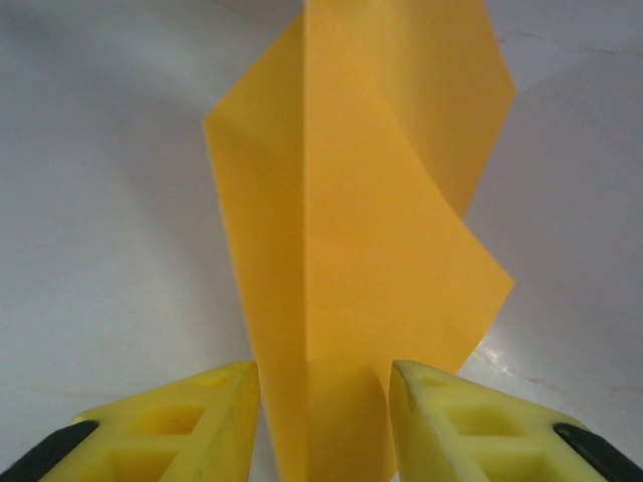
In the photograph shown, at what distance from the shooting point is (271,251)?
12.7cm

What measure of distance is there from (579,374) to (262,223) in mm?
122

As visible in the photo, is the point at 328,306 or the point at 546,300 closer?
the point at 328,306

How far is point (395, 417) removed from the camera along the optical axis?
9.0cm

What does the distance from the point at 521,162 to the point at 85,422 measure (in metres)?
0.17

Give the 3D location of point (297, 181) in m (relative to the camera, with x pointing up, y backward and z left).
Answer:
(0.020, -0.133, 0.007)

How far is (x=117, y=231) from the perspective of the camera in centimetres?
12.0

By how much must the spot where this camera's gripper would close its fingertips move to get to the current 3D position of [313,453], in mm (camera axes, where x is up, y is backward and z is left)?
(-21, -8, 3)

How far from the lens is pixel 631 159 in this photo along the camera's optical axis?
18.1cm

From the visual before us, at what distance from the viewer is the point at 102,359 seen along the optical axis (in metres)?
0.11

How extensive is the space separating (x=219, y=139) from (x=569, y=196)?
14.4 centimetres

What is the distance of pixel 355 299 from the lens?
113 millimetres

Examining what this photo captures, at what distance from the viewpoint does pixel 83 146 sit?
0.13 m

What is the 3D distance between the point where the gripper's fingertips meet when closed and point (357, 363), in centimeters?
1.7

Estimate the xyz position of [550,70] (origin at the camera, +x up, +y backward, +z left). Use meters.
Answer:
(0.083, -0.190, -0.112)

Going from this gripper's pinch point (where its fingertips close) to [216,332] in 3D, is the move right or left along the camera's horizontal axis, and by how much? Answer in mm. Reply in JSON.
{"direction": "left", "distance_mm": 32}

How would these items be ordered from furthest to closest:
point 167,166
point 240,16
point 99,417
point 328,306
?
point 240,16, point 167,166, point 328,306, point 99,417

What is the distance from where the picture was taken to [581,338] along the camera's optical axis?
0.467 ft

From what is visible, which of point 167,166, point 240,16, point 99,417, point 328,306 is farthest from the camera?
point 240,16

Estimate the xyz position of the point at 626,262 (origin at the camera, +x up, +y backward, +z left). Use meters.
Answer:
(-0.009, -0.159, -0.125)

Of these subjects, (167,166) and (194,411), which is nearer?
(194,411)

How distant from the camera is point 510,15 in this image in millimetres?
199

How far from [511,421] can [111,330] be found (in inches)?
4.00

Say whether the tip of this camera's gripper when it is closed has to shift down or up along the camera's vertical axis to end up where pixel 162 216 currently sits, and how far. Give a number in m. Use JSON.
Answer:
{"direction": "up", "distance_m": 0.041}

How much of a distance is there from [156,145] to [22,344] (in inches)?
2.79

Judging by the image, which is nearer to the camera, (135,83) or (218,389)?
(218,389)

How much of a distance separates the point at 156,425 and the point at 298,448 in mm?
48
